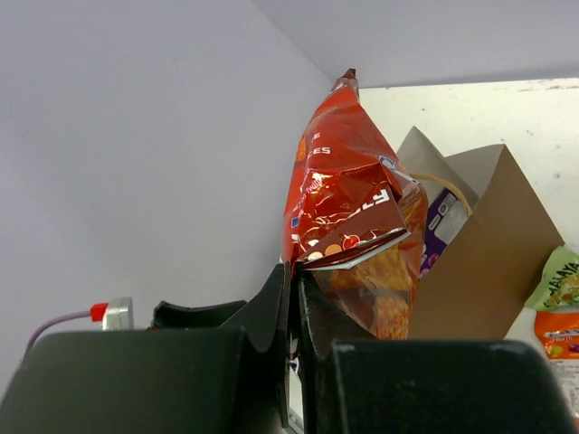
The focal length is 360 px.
Prompt: Please report the distance between the lens and pixel <230, 214>. I need it in inches.
Response: About 30.6 inches.

Prompt: Is pixel <113, 48> more in the foreground than pixel <523, 221>? (Y/N)
Response: N.

Prompt: Along the viewing direction, how far away is pixel <136, 90>, in inches?
Response: About 24.0 inches.

Prompt: Give me the depth of pixel <33, 146>. I need it in inches.
Response: About 21.1 inches.

Prompt: Estimate how far from the lens pixel <507, 232> is. I need it in inches.
Response: About 14.0 inches.

Prompt: Compute the depth of pixel <46, 70> in camera coordinates. I need it in inches.
Response: About 20.8 inches.

